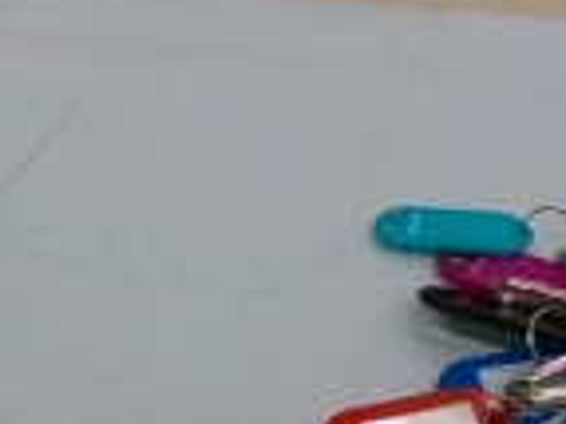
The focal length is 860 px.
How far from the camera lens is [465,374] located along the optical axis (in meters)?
0.228

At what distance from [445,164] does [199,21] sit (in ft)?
0.520

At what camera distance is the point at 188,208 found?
0.295 metres

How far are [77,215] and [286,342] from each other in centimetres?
9.5

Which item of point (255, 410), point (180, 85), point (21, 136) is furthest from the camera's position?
point (180, 85)

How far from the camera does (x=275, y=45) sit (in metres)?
0.382

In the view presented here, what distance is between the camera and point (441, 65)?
1.181 feet

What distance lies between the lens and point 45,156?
1.066 feet

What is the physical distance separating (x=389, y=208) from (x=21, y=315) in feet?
0.403

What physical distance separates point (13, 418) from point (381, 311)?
0.106 m

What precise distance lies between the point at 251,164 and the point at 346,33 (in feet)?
0.345

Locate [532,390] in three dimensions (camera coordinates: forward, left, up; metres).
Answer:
(0.215, -0.059, -0.042)

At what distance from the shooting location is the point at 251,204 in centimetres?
29.4

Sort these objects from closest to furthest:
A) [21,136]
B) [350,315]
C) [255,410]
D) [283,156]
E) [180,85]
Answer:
[255,410]
[350,315]
[283,156]
[21,136]
[180,85]

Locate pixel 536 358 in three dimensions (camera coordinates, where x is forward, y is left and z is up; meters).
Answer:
(0.228, -0.064, -0.037)

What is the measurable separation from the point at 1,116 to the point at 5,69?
0.044 m

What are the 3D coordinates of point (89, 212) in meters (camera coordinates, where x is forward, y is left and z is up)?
(0.295, 0.068, 0.000)

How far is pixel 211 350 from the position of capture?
0.243 m

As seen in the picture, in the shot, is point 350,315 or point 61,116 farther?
point 61,116

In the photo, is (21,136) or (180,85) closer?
(21,136)

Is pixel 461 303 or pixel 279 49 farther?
pixel 279 49

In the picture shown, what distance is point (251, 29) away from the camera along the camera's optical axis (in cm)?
39.8

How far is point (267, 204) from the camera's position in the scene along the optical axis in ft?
0.963
